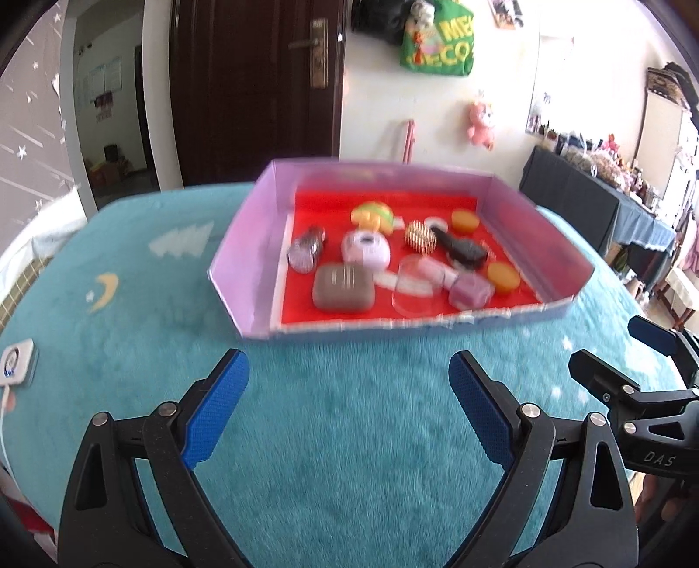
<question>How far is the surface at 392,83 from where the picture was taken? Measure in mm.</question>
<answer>943 mm</answer>
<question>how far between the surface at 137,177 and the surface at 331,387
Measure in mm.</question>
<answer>4043 mm</answer>
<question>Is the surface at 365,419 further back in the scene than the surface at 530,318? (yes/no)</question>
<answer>No</answer>
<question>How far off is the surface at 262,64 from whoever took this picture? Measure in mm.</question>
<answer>687 mm</answer>
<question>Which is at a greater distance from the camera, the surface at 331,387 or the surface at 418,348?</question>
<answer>The surface at 418,348</answer>
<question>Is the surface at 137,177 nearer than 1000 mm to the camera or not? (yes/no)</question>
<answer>No</answer>
